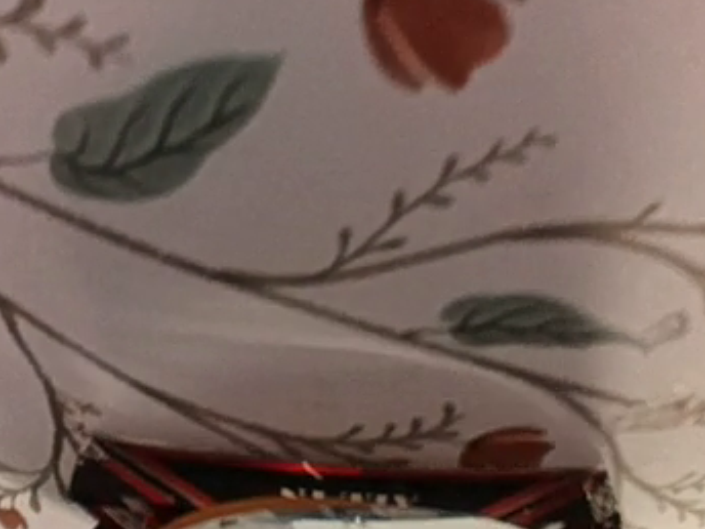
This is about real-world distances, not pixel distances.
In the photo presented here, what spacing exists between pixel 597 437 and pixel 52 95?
0.074 m

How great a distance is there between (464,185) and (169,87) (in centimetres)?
2.7

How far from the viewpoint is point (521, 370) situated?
76 millimetres

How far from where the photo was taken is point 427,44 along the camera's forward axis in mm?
54

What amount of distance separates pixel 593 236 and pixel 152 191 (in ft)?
0.137

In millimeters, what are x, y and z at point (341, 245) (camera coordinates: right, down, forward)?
(-1, -2, 66)

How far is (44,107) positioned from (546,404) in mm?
63

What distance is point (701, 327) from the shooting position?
2.85 inches

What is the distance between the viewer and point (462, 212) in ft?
0.207

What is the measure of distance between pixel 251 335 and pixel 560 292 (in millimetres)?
32

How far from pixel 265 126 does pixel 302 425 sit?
0.128ft

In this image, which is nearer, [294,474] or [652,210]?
[652,210]

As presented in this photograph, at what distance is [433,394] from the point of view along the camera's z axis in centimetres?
7.8

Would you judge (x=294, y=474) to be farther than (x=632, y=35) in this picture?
Yes

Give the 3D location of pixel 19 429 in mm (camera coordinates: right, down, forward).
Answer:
(-44, 23, 85)

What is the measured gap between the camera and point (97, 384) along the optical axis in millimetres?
79

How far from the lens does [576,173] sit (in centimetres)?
6.1

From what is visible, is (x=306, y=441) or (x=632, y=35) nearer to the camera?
(x=632, y=35)

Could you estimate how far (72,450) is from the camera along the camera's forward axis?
8.7 centimetres

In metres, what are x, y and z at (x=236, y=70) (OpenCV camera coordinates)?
(-0.010, -0.016, 0.055)

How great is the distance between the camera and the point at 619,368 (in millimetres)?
76
